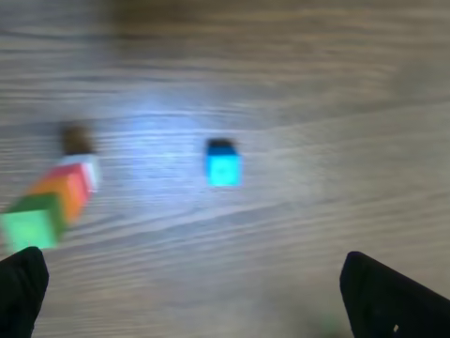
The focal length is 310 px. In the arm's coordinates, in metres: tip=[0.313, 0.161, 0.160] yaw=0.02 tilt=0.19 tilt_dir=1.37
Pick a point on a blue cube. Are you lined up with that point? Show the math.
Blue cube: at (222, 166)
Spot straight below the gripper: (186, 144)
Error right in the image ≈ 0.029 m
Error up in the image ≈ -0.013 m
Image right, in the arm's axes = (cos(yaw), sin(yaw)) = (cos(0.02), sin(0.02)) = (1.000, 0.020)
Image up, in the arm's axes = (-sin(yaw), cos(yaw)) = (-0.020, 1.000)
Move = error right × image right + error up × image up = 0.029 × (1.000, 0.020) + (-0.013) × (-0.020, 1.000) = (0.029, -0.012) m
Goal = tip + move = (0.313, 0.161) + (0.029, -0.012) = (0.342, 0.149) m
Distance to move = √(0.029² + (-0.012)²) = 0.031 m
Lined up (within 0.02 m)? 0.031 ≥ 0.02, so no
